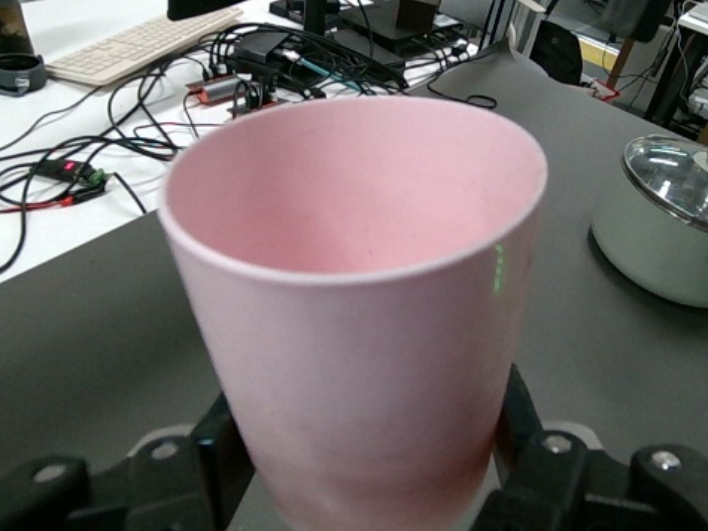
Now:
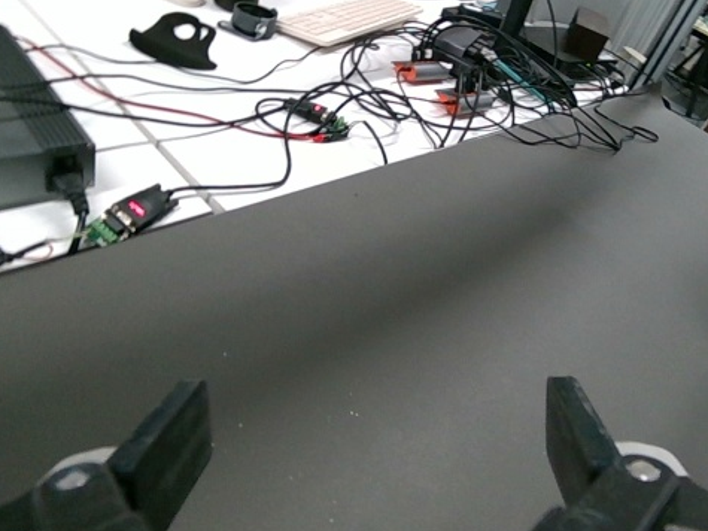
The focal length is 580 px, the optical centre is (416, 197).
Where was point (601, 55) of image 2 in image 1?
[439, 23]
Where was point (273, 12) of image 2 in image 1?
[39, 60]
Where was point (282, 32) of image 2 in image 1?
[56, 77]
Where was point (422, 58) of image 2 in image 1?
[216, 76]
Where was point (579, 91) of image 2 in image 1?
[414, 68]
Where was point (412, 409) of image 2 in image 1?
hidden
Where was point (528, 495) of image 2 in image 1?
out of view
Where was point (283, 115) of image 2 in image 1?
[24, 184]
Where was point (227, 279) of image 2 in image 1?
out of view
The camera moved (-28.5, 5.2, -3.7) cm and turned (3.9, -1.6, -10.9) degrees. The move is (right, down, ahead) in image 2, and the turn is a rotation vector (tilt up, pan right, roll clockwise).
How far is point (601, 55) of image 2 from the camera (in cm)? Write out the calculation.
Same point in image 1: (439, 23)
Lens distortion: small
Without the rotation = (439, 23) rotated by (-3.9, 1.6, 10.9) degrees = (483, 74)
Shift in x = 483 - 601 = -118 px
Pixels from centre = 483 - 416 = 67 px
Depth = (focal length * move right - pixels from centre * move ahead) / shift = (580 * (-28.5) - 67 * (-3.7)) / (-118) = (-16530 - (-247.9)) / (-118) = -16282.1 / (-118) = 138.0 cm
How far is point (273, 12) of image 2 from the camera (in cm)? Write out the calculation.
Same point in image 1: (39, 60)
Lens distortion: small
Without the rotation = (39, 60) rotated by (-3.9, 1.6, 10.9) degrees = (95, 38)
Shift in x = 95 - 273 = -178 px
Pixels from centre = 95 - 416 = -321 px
Depth = (focal length * move right - pixels from centre * move ahead) / shift = (580 * (-28.5) - (-321) * (-3.7)) / (-178) = (-16530 - 1187.7) / (-178) = -17717.7 / (-178) = 99.5 cm
